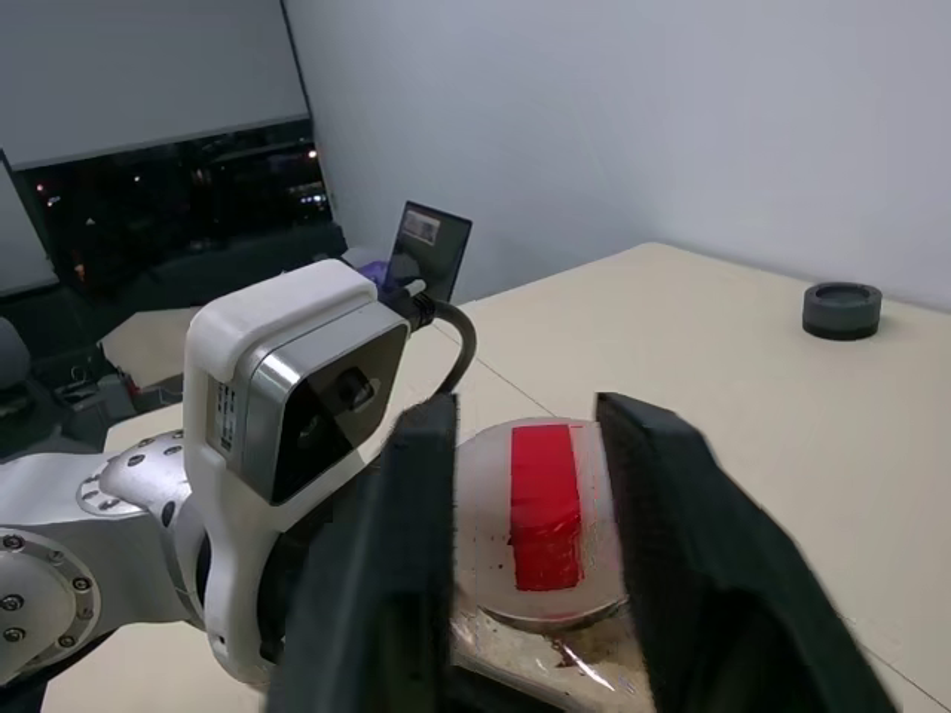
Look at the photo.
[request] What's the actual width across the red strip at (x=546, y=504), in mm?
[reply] 13 millimeters
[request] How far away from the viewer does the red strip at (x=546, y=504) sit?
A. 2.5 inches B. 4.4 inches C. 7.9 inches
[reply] B.
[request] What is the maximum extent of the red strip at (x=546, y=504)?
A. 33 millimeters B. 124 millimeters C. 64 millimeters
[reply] A.
